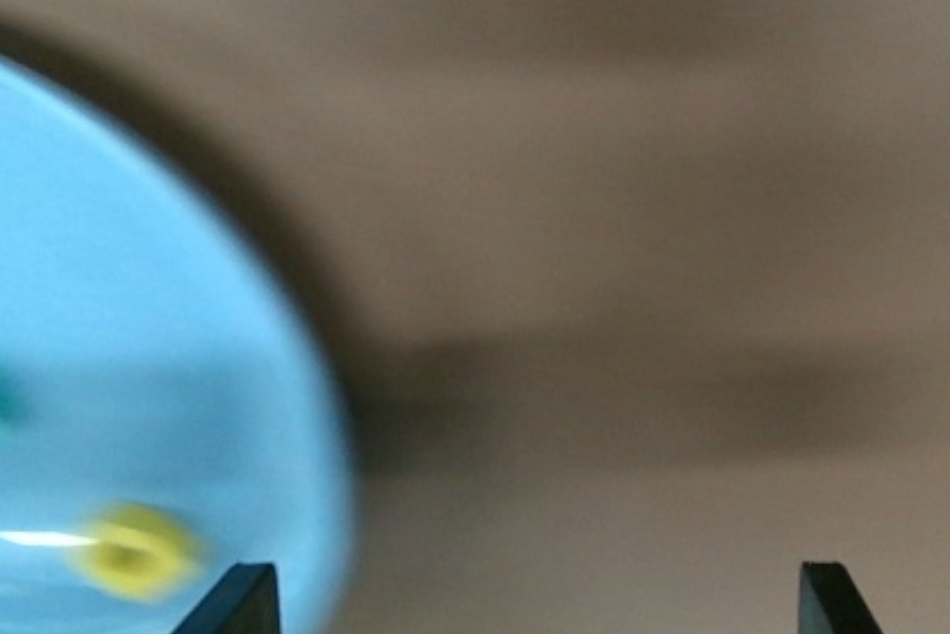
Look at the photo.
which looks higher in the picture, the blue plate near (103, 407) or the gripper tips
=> The blue plate near (103, 407).
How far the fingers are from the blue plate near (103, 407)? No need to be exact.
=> ~0.12 m.
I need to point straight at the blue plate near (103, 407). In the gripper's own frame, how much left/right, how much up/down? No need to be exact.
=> Left: 0.11 m; up: 0.02 m.
